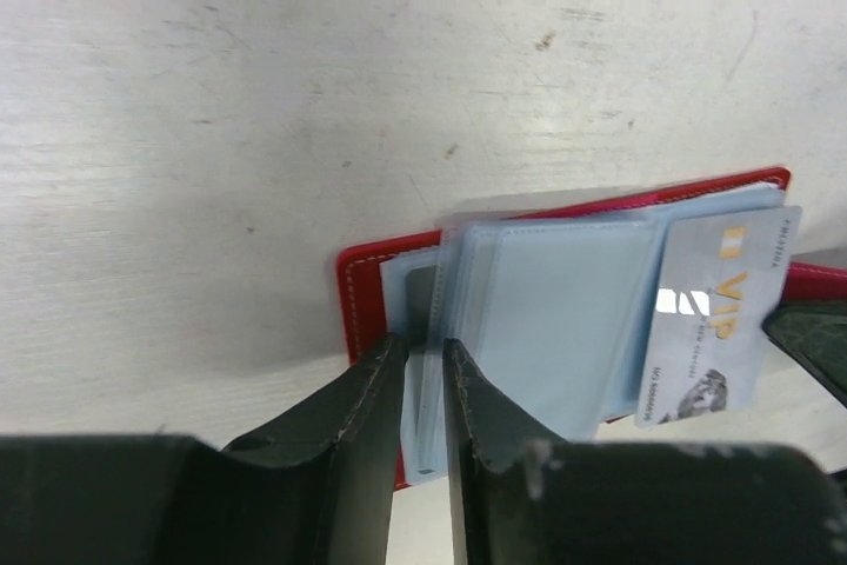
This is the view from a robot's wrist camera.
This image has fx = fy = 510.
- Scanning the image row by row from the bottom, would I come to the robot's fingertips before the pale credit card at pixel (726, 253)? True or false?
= True
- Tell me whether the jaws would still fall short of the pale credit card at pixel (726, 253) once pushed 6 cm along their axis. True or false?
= False
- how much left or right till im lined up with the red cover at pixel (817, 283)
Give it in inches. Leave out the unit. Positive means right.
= +6.0
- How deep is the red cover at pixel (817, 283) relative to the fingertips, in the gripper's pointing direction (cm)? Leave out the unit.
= 4.8
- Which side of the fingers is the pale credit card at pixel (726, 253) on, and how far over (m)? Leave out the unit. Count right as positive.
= +0.104
